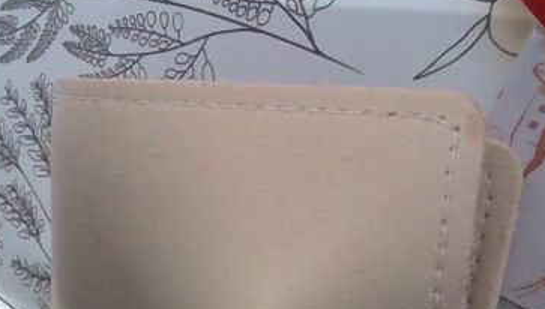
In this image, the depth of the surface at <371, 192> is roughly nine centimetres.
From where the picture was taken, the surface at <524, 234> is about nine centimetres away.
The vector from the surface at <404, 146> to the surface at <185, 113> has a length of three centimetres.
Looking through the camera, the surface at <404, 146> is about nine centimetres away.
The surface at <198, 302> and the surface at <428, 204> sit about four centimetres from each other.
